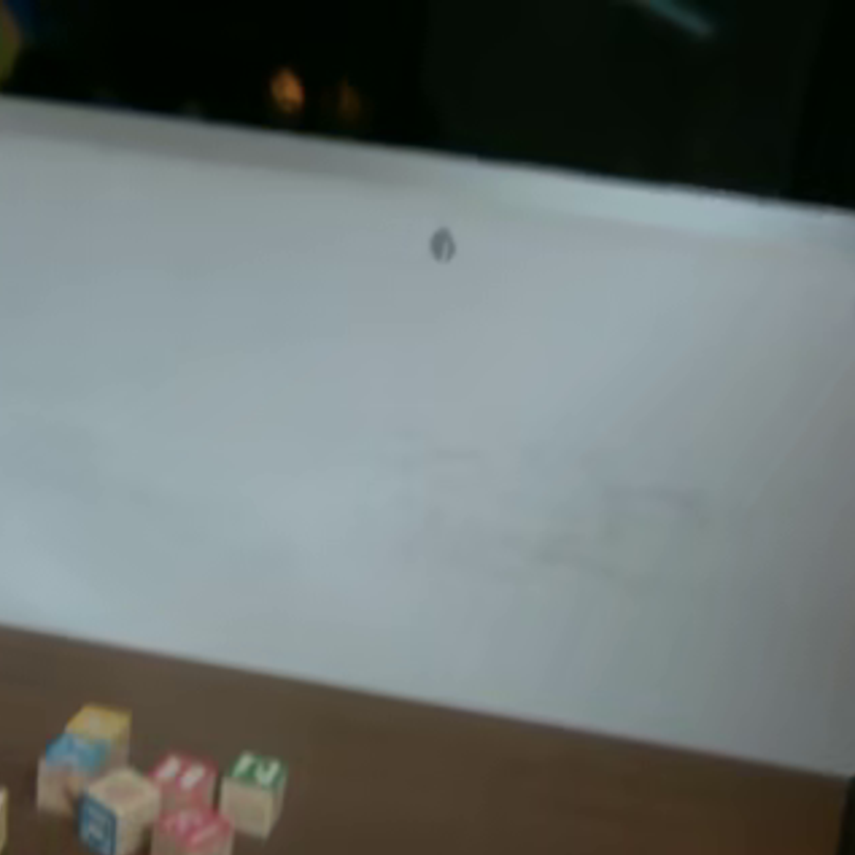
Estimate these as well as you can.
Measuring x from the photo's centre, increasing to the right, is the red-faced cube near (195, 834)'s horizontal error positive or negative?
Negative
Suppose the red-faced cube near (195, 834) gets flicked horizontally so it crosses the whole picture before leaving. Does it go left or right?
Right
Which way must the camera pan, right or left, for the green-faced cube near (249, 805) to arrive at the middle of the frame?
Left
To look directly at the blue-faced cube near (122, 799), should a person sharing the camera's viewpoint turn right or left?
Left
